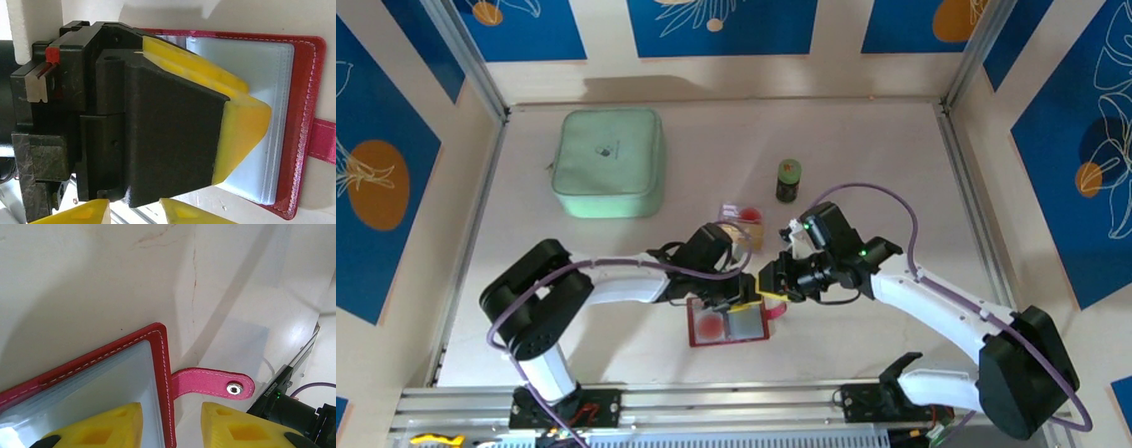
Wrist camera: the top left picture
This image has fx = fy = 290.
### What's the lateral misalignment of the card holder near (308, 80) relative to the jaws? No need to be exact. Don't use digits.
Right: three inches.

